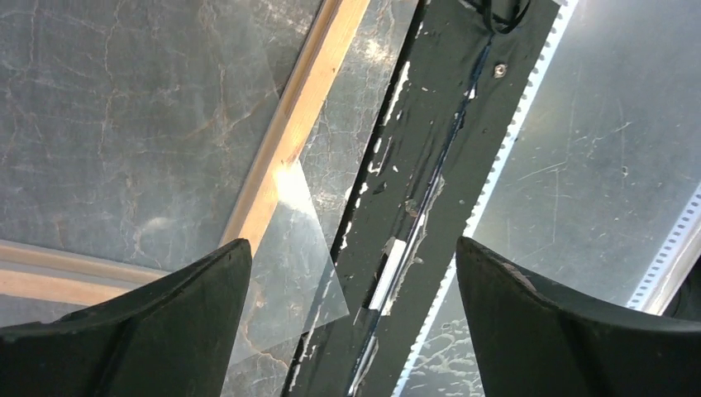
Does the camera see point [39, 119] from a shorter distance than point [470, 56]?
Options: No | Yes
Answer:
Yes
Does the camera see point [278, 208] from a shorter distance than point [562, 59]?
Options: No | Yes
Answer:
Yes
Does the camera see point [220, 20] from a shorter distance than point [549, 117]?
Options: Yes | No
Answer:
Yes
